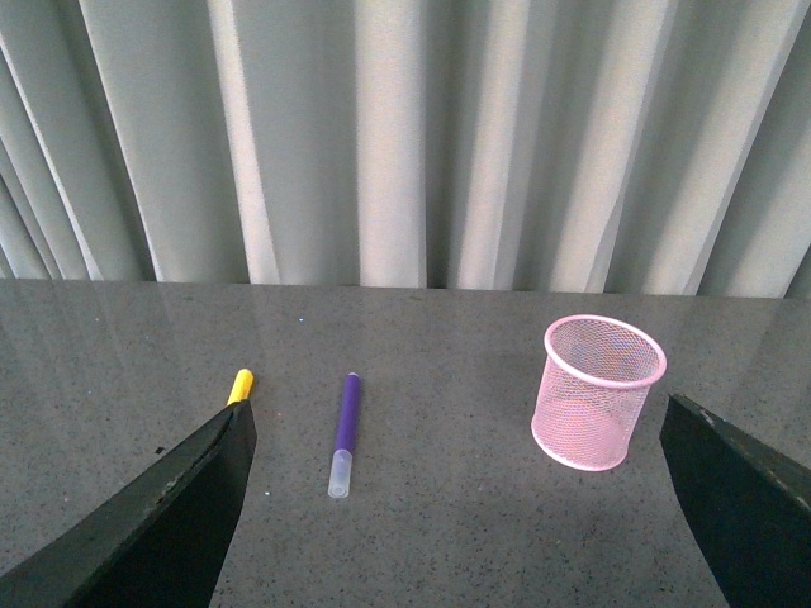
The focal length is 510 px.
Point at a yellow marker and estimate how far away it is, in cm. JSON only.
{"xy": [241, 386], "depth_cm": 46.9}
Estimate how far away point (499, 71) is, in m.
0.524
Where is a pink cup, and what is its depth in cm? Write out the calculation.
Position in the image: (603, 364)
Opposite edges: (556, 459), (619, 320)
Span in pixels = √((619 - 556)² + (459 - 320)²) = 153 px
Real span ≈ 12.5 cm
Depth = focal length · real span / span in pixels = 510 · 12.5 / 153 = 41.7 cm
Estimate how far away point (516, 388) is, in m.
0.496
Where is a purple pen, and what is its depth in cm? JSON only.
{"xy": [345, 437], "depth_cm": 42.3}
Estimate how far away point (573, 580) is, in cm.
32.8
